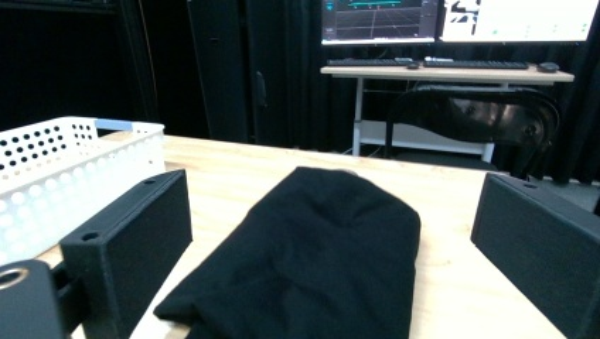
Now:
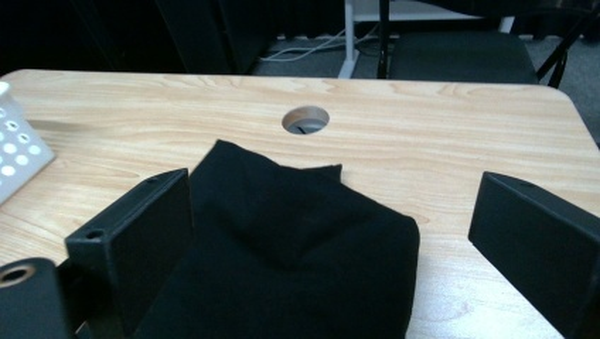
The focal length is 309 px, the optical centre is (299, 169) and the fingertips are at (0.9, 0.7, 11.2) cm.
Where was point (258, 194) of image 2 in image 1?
[329, 185]
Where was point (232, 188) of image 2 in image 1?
[314, 184]
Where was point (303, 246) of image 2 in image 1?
[355, 214]
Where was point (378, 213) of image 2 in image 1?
[396, 202]
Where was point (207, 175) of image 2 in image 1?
[296, 178]
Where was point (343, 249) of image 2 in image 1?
[378, 216]
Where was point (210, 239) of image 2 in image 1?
[299, 208]
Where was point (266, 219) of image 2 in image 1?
[334, 199]
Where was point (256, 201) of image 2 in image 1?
[328, 189]
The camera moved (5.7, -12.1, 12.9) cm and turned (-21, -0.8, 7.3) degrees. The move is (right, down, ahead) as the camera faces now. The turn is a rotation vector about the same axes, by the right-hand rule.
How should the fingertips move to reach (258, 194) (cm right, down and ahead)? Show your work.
In image 1: (329, 185)
Lens distortion: small
Corrected for the turn = (329, 185) rotated by (21, 0.8, -7.3) degrees = (329, 64)
Shift in y = 64 − 194 = -130 px
Pixels from centre = 64 − 169 = -105 px
Depth = (focal length × move down − pixels from centre × move ahead) ÷ shift = (309 × (-12.1) − (-105) × 12.9) ÷ (-130) = (-3738.9 − (-1354.5)) ÷ (-130) = -2384.4 ÷ (-130) = 18.3 cm
Right of the camera = (x − centre x) × depth ÷ focal length = (258 − 299) × 18.3 ÷ 309 = -2.4 cm
Down from the camera = (y − centre y) × depth ÷ focal length = (194 − 169) × 18.3 ÷ 309 = 1.5 cm
Offset = (right, down, depth) − fingertips = (-2.4, 1.5, 18.3) − (0.9, 0.7, 11.2) = (-3.3, 0.8, 7.1) cm
Would the fingertips close on that exact spot? no
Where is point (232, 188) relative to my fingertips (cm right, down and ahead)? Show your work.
In image 1: (314, 184)
Lens distortion: small
Corrected for the turn = (314, 184) rotated by (21, 0.8, -7.3) degrees = (314, 65)
Shift in y = 65 − 188 = -123 px
Pixels from centre = 65 − 169 = -104 px
Depth = (focal length × move down − pixels from centre × move ahead) ÷ shift = (309 × (-12.1) − (-104) × 12.9) ÷ (-123) = (-3738.9 − (-1341.6)) ÷ (-123) = -2397.3 ÷ (-123) = 19.5 cm
Right of the camera = (x − centre x) × depth ÷ focal length = (232 − 299) × 19.5 ÷ 309 = -4.2 cm
Down from the camera = (y − centre y) × depth ÷ focal length = (188 − 169) × 19.5 ÷ 309 = 1.2 cm
Offset = (right, down, depth) − fingertips = (-4.2, 1.2, 19.5) − (0.9, 0.7, 11.2) = (-5.1, 0.5, 8.3) cm
Would the fingertips close on that exact spot? no
